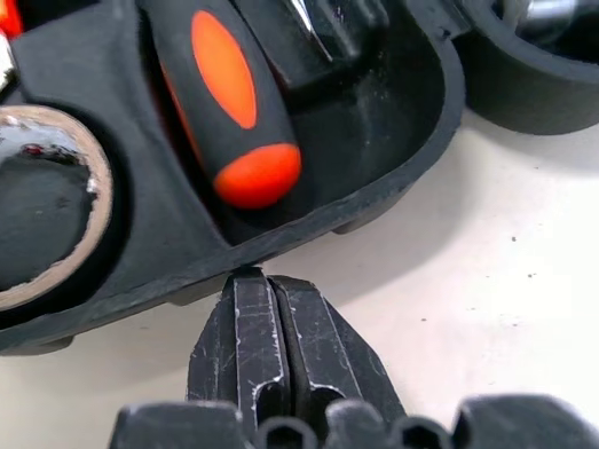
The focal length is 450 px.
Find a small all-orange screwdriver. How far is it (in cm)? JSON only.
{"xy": [226, 96], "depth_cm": 10.8}
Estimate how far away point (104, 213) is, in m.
0.102
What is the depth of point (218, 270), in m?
0.089
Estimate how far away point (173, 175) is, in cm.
11.1
